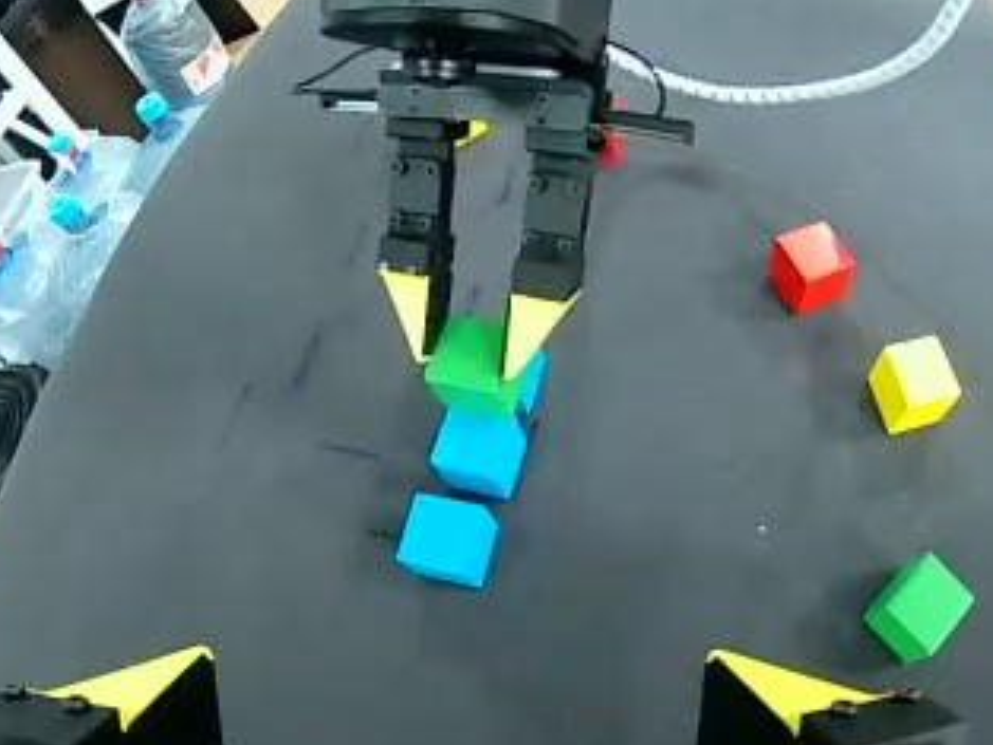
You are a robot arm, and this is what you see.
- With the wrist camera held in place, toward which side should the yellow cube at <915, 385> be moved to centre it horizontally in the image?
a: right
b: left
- b
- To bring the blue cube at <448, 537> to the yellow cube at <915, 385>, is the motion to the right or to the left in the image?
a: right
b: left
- a
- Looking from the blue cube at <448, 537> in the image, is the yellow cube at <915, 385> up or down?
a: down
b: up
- b
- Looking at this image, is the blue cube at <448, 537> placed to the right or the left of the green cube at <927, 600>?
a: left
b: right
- a
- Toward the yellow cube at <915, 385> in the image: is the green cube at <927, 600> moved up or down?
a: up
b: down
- a
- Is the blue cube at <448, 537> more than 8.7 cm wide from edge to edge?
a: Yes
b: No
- b
